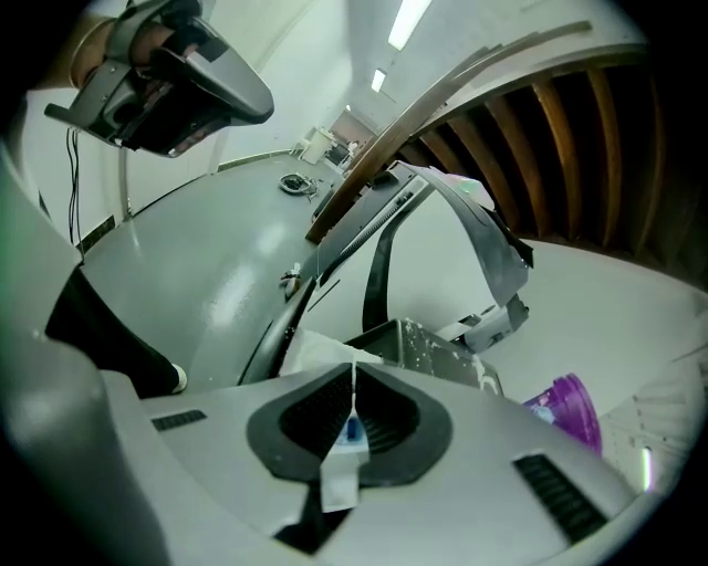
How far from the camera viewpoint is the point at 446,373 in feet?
0.640

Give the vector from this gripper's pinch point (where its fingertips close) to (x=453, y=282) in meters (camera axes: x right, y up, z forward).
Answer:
(0.245, 0.045, 0.258)

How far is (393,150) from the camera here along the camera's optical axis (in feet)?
3.492

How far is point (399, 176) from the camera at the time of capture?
1.760ft

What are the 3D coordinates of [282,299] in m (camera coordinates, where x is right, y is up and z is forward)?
(-0.477, -0.133, 1.062)

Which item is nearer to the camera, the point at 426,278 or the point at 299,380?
the point at 299,380

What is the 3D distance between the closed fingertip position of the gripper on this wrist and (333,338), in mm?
482

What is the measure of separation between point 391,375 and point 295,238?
1.606 meters

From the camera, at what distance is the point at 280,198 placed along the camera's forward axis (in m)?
1.781

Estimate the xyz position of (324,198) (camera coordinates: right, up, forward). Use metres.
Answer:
(-0.323, 0.903, 1.732)

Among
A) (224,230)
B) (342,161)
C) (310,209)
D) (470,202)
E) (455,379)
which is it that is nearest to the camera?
(455,379)

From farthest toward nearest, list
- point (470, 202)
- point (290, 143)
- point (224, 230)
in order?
point (290, 143) > point (224, 230) > point (470, 202)

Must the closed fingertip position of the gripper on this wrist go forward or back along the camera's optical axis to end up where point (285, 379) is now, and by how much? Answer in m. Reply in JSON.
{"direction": "back", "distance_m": 0.030}

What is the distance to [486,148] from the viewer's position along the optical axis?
76.5 centimetres

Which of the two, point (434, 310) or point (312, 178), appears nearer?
point (434, 310)

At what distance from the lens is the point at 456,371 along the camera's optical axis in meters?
0.216

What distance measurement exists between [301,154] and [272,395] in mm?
4427

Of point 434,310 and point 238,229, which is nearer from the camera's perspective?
point 434,310

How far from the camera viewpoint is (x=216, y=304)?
30.22 inches

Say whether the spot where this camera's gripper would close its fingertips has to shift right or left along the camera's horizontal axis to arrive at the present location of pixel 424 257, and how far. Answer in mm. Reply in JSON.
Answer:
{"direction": "right", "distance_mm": 185}

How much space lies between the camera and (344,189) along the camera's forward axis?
1.290 meters

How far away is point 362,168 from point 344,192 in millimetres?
247

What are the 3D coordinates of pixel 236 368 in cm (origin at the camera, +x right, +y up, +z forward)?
(-57.5, -43.8, 65.7)

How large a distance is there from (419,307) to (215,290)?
1.056 metres

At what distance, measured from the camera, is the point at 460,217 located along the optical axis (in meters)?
0.339

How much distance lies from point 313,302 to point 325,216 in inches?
40.44

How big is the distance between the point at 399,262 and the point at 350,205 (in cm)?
111.5
